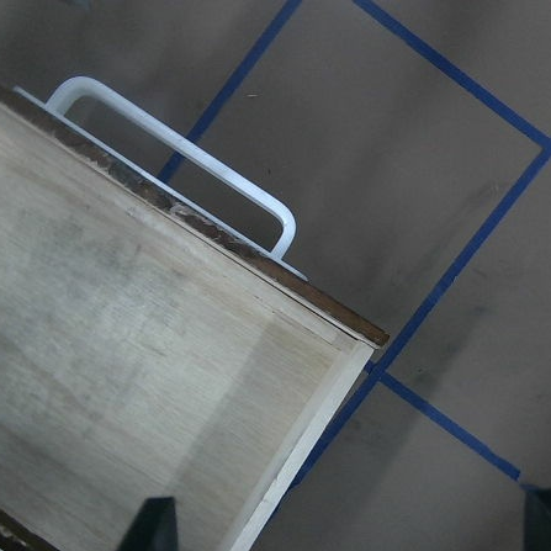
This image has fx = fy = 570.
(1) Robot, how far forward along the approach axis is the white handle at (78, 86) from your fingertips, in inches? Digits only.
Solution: 7.8
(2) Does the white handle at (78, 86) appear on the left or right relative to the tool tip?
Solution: left
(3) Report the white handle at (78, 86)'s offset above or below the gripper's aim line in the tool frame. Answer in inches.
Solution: 6.6 up
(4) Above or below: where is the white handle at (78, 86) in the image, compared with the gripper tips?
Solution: above
